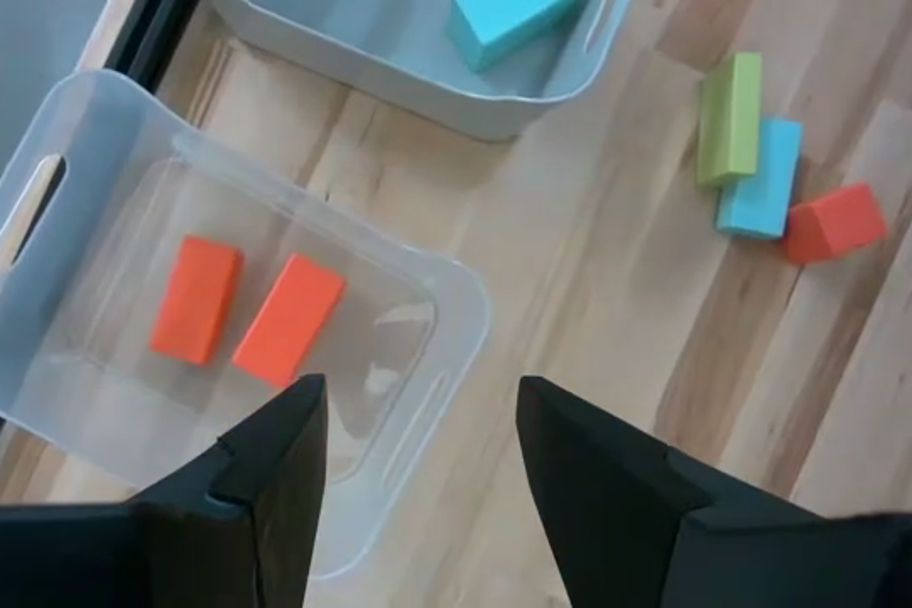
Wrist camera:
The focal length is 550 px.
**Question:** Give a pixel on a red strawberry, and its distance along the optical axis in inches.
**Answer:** This photo doesn't show any red strawberry.

**Question:** gripper to the red block located at <835, 222>: go left or go right?
**Answer:** Right, no doubt.

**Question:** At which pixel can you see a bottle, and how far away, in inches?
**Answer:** I can't spot any bottle.

